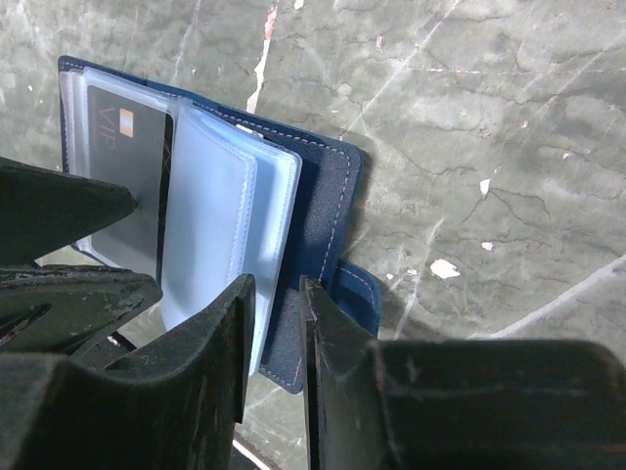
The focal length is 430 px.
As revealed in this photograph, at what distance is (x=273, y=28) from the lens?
0.142 m

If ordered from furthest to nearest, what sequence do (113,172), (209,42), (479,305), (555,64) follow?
(113,172) → (209,42) → (479,305) → (555,64)

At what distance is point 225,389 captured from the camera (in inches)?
3.73

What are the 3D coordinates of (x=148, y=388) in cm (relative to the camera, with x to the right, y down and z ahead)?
(-1.8, 1.7, 4.5)

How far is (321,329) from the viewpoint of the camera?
9.4 cm

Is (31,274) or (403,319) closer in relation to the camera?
(31,274)

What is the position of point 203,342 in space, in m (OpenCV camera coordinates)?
(-0.023, 0.022, 0.087)

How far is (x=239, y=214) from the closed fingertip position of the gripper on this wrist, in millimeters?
29

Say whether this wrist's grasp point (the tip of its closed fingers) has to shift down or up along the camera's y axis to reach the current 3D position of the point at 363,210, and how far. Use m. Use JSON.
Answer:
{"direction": "up", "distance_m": 0.026}

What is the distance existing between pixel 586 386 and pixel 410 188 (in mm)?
104

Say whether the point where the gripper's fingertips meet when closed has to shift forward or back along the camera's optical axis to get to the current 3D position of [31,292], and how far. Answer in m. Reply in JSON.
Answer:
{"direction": "back", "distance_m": 0.031}

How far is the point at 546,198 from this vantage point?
0.380 feet

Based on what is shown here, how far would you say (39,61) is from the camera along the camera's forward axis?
21.3cm

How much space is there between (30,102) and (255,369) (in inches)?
7.59

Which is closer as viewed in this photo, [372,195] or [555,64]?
[555,64]

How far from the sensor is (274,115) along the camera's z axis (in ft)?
0.495

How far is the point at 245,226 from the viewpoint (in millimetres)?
154

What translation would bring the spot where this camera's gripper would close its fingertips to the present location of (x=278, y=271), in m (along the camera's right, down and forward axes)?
(0.000, -0.004, 0.009)

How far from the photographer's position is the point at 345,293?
0.154 metres

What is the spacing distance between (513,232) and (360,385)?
96 mm

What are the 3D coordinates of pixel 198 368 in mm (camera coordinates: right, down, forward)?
(-19, 23, 71)

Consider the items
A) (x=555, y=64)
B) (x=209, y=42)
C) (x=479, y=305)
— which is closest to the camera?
(x=555, y=64)

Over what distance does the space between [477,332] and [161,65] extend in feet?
0.512

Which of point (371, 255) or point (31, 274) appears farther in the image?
point (371, 255)

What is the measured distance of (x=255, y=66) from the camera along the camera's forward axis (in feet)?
0.489

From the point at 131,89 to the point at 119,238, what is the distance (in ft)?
0.241

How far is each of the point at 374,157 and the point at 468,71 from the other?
0.118 ft
